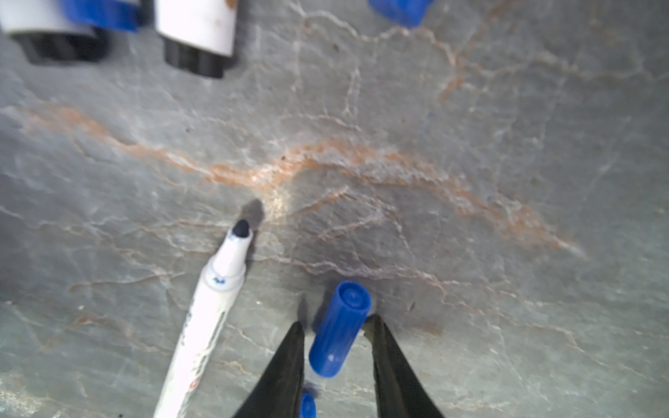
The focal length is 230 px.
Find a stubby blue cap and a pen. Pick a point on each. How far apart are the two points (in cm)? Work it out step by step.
Stubby blue cap: pixel (105, 13), depth: about 4.9 cm
Pen: pixel (221, 276), depth: about 7.3 cm
Offset in the image plane: about 6.0 cm
Depth offset = 7.3 - 4.9 = 2.4 cm
Total distance = sqrt(offset in the image plane^2 + depth offset^2) = sqrt(6.0^2 + 2.4^2) = 6.5 cm
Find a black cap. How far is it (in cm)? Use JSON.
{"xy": [184, 57], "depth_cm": 5.1}
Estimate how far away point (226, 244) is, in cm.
7.1
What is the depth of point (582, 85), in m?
0.057
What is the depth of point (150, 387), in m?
0.123
